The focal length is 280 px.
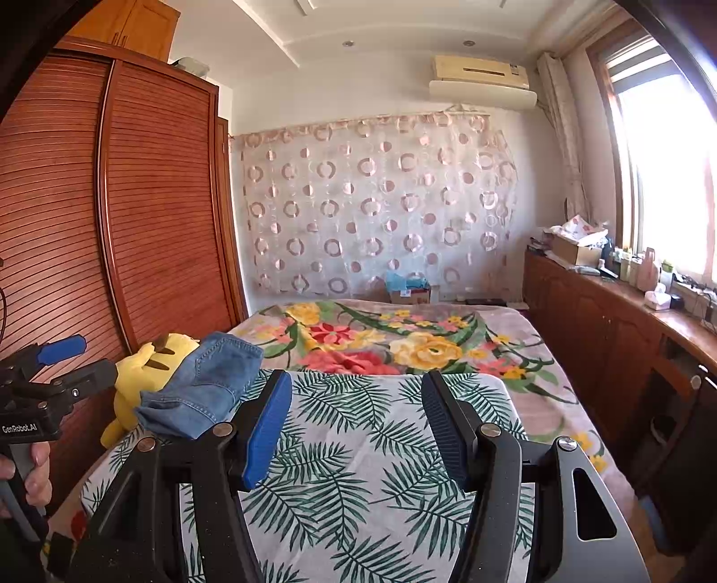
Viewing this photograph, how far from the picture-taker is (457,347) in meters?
1.093

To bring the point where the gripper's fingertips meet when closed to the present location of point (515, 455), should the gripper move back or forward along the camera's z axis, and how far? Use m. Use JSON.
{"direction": "back", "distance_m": 0.064}

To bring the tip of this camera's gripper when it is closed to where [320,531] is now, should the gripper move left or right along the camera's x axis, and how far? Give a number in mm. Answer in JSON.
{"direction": "left", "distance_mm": 38}

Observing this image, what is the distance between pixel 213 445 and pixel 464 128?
2297 mm

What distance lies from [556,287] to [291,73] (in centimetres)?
259.1

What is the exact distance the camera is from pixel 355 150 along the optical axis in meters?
1.897

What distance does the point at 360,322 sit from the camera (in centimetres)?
139.3

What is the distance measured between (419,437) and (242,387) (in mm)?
298

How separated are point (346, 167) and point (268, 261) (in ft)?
3.220

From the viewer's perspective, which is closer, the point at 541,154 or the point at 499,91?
the point at 499,91

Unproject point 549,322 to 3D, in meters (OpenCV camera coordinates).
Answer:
(1.291, 0.089, 1.574)

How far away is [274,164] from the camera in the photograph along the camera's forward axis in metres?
1.998

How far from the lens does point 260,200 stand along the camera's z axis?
2098mm

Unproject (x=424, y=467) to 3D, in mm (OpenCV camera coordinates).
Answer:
(87, 200, 312)

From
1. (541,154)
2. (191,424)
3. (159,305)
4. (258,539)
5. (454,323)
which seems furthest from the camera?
(541,154)

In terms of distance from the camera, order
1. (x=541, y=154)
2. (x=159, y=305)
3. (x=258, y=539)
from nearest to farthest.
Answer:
(x=258, y=539)
(x=159, y=305)
(x=541, y=154)

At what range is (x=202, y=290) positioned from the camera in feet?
3.831

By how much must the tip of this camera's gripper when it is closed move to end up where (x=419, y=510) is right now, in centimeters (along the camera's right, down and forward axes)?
(7.0, 18.6, 12.2)

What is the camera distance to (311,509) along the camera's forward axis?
26.2 cm

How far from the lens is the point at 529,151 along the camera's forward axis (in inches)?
64.85

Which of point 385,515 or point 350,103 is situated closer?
point 385,515

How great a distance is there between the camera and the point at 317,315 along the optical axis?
1436mm

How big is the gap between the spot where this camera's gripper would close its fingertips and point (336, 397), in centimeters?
35.6

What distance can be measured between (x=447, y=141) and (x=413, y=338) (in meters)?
1.526

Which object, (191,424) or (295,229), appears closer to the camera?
(191,424)

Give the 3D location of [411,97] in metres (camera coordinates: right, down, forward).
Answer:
(0.423, -1.605, 1.687)

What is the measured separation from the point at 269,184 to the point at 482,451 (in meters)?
2.351
